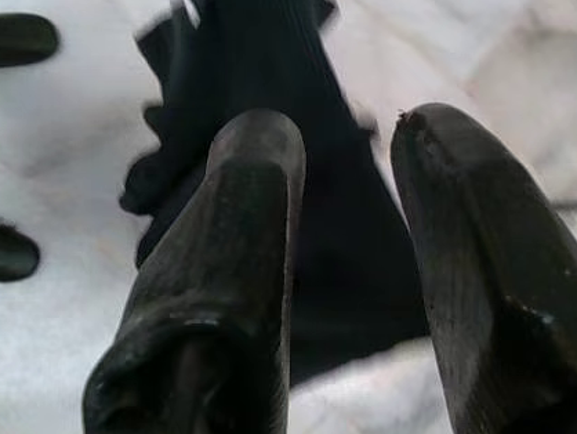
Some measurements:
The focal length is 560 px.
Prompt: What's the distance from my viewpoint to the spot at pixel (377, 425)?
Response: roughly 90.4 cm

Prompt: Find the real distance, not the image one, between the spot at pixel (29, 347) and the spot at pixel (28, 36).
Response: roughly 42.1 cm

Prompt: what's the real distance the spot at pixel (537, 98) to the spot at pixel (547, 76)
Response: roughly 4.9 cm

